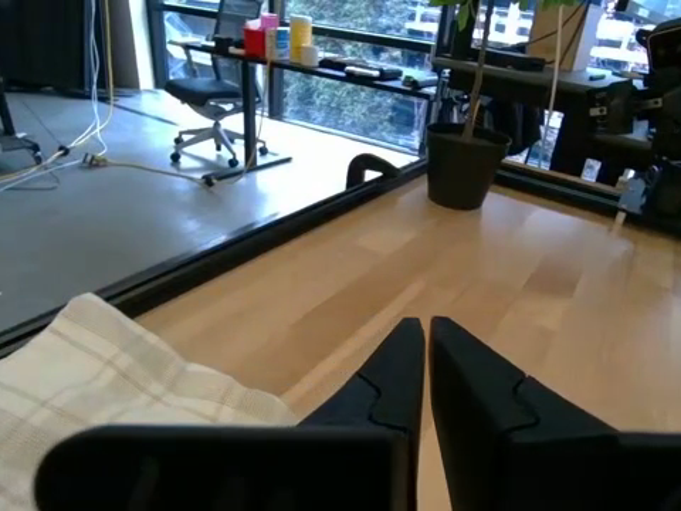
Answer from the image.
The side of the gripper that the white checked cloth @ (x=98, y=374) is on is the left.
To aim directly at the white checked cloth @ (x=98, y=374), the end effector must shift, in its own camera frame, down.
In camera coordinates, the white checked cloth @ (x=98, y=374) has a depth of 0.253 m.
